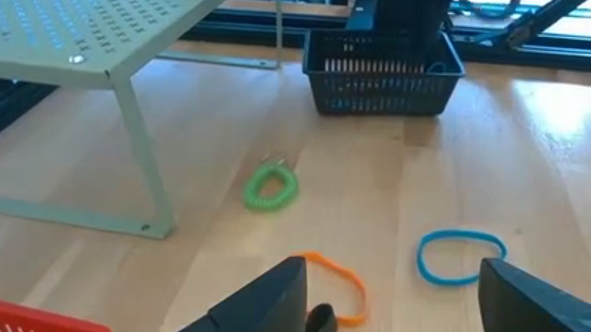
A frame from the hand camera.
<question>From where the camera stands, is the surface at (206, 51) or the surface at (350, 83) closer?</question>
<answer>The surface at (350, 83).</answer>
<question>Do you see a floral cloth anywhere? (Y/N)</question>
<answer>N.</answer>
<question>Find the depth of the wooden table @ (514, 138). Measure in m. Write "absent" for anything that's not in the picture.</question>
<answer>Roughly 0.431 meters.</answer>
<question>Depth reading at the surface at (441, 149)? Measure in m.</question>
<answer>Roughly 0.420 meters.</answer>
